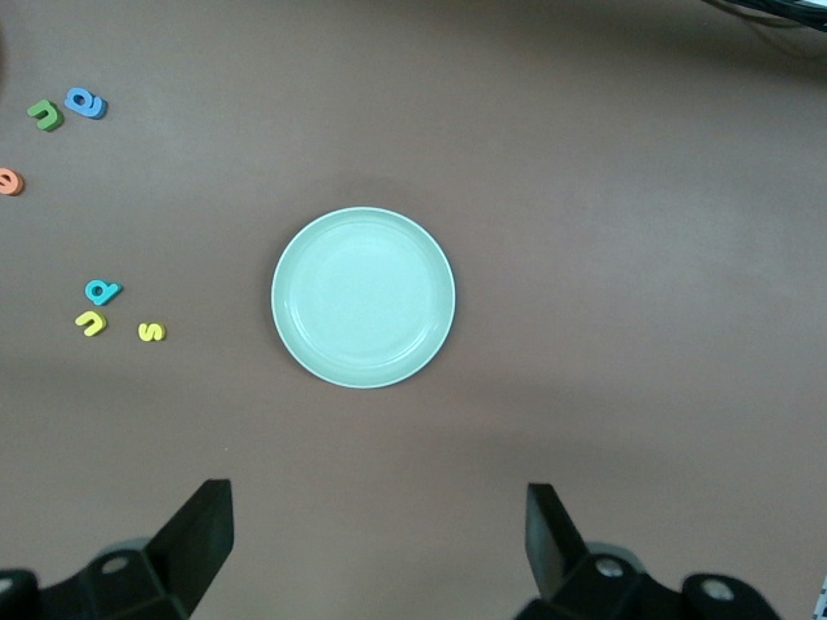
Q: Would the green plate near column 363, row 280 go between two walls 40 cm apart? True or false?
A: True
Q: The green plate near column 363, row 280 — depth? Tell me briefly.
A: The green plate near column 363, row 280 has a depth from the camera of 56.2 cm.
